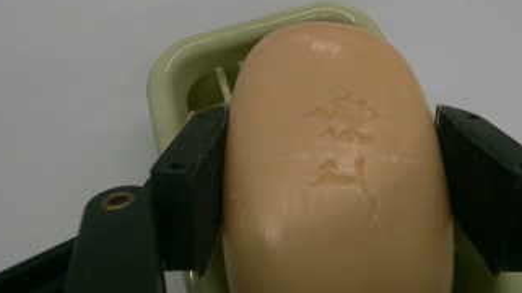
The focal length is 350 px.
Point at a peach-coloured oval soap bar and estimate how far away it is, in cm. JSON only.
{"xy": [337, 215], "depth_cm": 7.2}
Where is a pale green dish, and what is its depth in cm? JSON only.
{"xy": [194, 74], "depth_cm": 12.4}
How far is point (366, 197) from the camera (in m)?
0.073
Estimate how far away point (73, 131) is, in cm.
14.1
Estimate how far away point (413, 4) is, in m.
0.173
